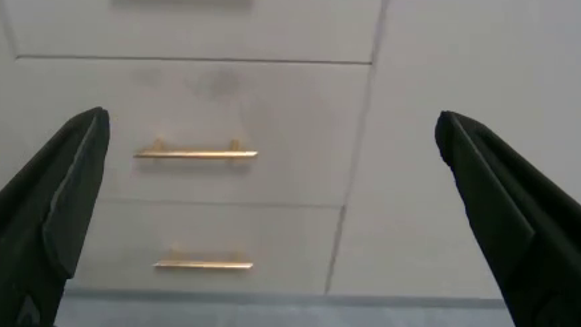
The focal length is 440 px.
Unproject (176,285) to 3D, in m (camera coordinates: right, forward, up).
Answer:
(-0.212, 0.802, -0.224)

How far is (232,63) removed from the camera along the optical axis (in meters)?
0.492

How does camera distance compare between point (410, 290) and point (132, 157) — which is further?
point (410, 290)

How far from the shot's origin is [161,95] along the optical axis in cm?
51.3

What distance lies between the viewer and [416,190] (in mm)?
662

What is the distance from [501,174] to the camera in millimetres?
102

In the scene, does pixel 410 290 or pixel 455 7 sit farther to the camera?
pixel 410 290

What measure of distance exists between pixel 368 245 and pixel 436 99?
11.53 inches

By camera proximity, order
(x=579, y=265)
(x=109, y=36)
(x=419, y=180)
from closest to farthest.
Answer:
1. (x=579, y=265)
2. (x=109, y=36)
3. (x=419, y=180)

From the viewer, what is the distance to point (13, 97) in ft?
1.639

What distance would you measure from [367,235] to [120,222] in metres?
0.394

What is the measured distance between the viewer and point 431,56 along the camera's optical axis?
51.2 centimetres

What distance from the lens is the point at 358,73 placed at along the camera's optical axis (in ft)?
1.697

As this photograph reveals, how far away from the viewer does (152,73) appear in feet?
1.615

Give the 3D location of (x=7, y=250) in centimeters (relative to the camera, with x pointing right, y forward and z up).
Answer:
(-5.1, 7.4, -1.6)

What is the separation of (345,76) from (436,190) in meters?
0.252

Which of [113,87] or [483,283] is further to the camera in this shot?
[483,283]

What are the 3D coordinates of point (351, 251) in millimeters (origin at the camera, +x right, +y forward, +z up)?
(99, 756, -147)

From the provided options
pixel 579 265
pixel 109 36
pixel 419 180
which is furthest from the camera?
pixel 419 180

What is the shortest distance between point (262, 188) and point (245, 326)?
0.284m

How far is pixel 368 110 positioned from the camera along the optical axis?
55.6cm

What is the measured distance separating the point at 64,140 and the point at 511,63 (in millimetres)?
540

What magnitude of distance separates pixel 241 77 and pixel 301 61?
7.2 centimetres
